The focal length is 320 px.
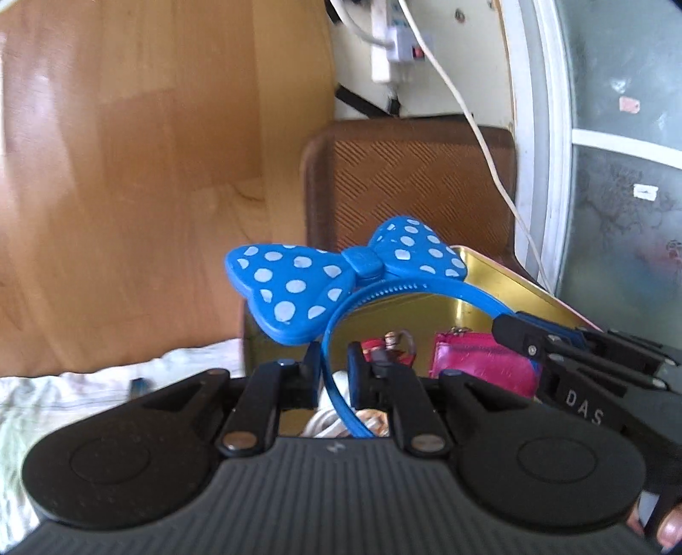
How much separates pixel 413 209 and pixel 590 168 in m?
0.30

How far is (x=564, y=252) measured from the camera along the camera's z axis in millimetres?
432

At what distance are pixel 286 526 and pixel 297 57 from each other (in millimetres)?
375

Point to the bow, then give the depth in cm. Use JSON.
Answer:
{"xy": [341, 273], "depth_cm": 17.4}

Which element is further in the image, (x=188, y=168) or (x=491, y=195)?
(x=491, y=195)

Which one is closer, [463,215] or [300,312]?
[300,312]

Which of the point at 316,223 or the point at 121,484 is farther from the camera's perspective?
the point at 316,223

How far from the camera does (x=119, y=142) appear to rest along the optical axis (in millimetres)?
258

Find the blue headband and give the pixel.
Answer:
(408, 294)

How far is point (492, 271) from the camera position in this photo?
0.37 metres

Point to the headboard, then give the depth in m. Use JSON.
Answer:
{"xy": [127, 170], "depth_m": 0.273}

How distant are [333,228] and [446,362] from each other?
21.0 centimetres

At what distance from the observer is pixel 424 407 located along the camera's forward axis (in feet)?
0.24

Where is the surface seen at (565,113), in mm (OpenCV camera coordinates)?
(349, -243, 337)

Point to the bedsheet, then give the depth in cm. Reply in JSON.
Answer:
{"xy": [85, 392], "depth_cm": 29.8}

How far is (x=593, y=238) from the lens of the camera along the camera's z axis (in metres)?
0.37

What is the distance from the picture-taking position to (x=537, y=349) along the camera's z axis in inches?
5.31

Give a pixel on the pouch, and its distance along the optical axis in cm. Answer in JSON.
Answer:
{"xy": [477, 363], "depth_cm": 23.2}

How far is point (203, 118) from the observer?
11.16 inches

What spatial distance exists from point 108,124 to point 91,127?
0.070 ft

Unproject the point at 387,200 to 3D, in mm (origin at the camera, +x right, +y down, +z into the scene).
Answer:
(67, -93, 384)

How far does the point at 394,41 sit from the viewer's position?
0.879 feet
